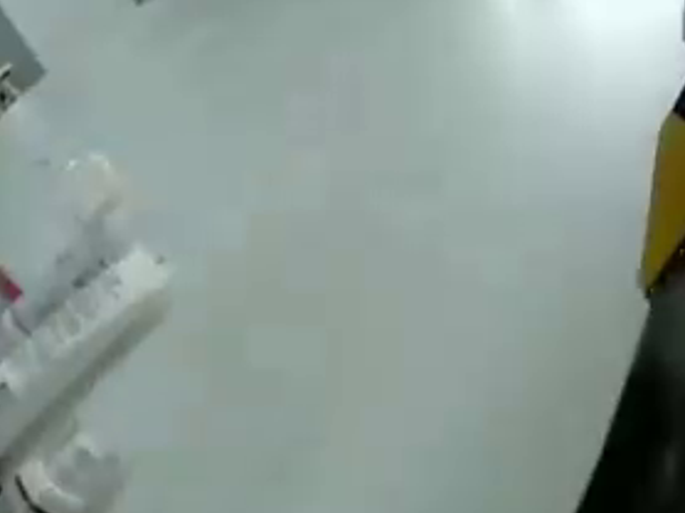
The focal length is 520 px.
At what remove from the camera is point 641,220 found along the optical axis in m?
0.207

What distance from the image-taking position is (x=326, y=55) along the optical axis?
43.1cm

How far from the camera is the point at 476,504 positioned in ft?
0.492

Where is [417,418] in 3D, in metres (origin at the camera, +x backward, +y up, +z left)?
(-0.178, -0.057, -0.027)

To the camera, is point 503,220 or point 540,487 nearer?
point 540,487

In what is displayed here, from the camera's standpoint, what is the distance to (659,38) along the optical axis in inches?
12.20

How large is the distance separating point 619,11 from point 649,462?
14.54 inches

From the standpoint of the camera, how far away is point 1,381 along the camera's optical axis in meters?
0.233

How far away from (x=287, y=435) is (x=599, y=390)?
0.118 metres

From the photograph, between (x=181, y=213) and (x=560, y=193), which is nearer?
(x=560, y=193)

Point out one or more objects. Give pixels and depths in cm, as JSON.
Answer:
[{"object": "skincare products", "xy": [28, 413], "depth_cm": 23.2}]

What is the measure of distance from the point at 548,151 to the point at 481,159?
36mm

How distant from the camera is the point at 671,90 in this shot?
0.868 ft

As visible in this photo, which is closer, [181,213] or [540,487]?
[540,487]

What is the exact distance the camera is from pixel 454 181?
26.2 cm

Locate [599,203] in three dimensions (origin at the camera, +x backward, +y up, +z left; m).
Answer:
(-0.221, 0.028, -0.119)

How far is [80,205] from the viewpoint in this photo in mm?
357

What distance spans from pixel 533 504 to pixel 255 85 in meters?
0.397
